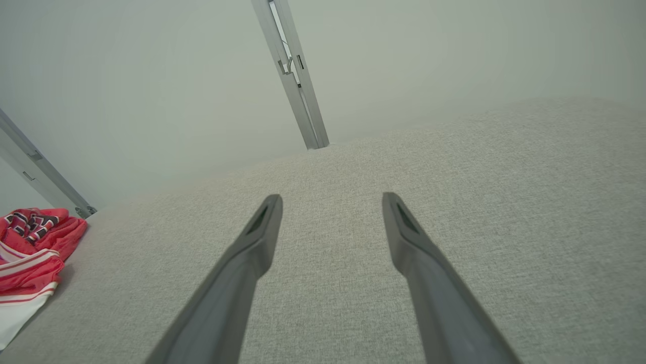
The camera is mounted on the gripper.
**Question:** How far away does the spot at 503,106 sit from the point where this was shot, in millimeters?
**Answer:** 415 millimeters

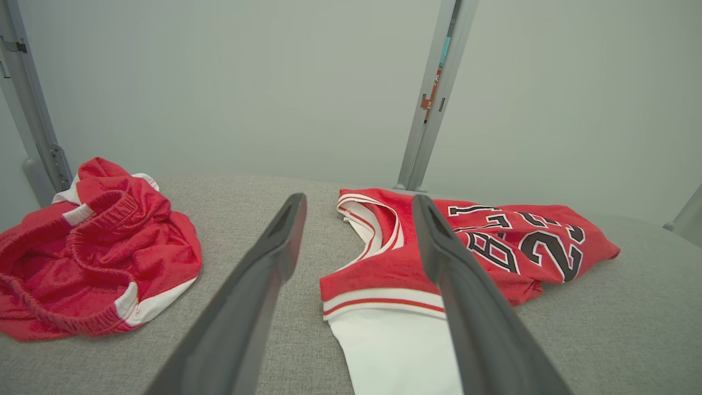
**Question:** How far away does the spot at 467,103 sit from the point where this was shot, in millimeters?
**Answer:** 700 millimeters

